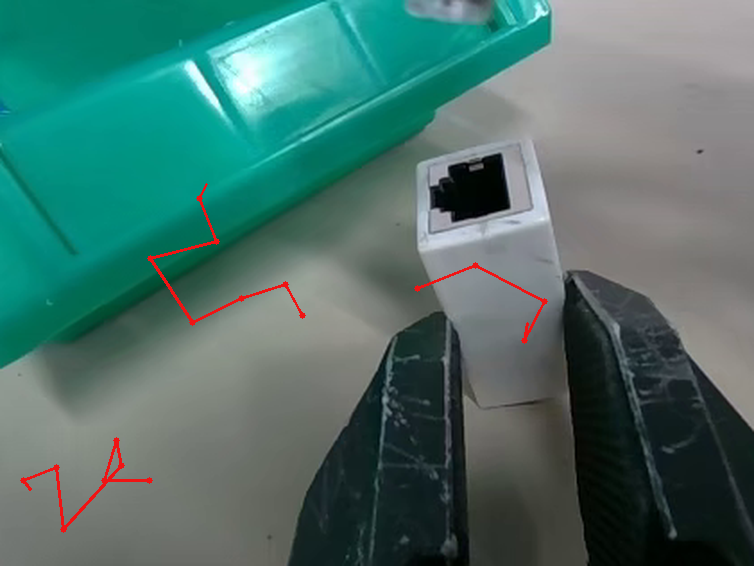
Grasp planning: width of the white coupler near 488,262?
1.6 centimeters
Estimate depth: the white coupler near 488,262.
9.0 centimeters
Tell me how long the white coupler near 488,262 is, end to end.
3.8 centimeters
